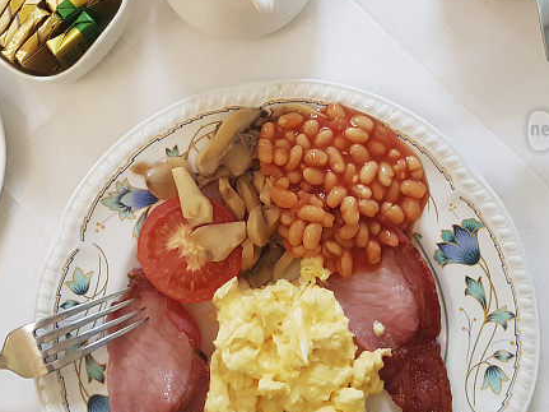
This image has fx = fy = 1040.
- depth from camera for the sauteed mushroom at [227, 140]
Use cm.
- about 55.7 cm
- Give the depth of the silver fork relative to the camera. Use cm.
- about 55.1 cm
- Say whether the spot at pixel [175, 356] is located less than 30 cm from the camera that shot this.
- no
- How much distance lies between the silver fork at [13, 356] and the sauteed mushroom at [227, 140], point to point? Use cm.
- about 16.0 cm
- Next, the distance between the spot at pixel [306, 154] and the spot at pixel [511, 88]. Use cm.
- about 12.5 cm
